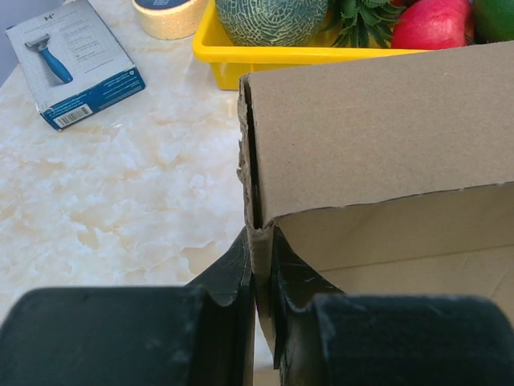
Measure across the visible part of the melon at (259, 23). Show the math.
Real size ≈ 10.8 cm
Edge pixels: (220, 23), (323, 23)
Size in the image = 323 - 220 = 103 px
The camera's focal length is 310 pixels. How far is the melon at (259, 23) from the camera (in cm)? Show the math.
Distance = focal length × real size / size in the image = 310 × 10.8 / 103 = 32.5 cm
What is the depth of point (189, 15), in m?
0.405
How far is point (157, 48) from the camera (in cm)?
41.7
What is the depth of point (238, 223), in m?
0.283
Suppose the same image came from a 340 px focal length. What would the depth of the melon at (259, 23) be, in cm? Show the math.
Distance = focal length × real size / size in the image = 340 × 10.8 / 103 = 35.7 cm
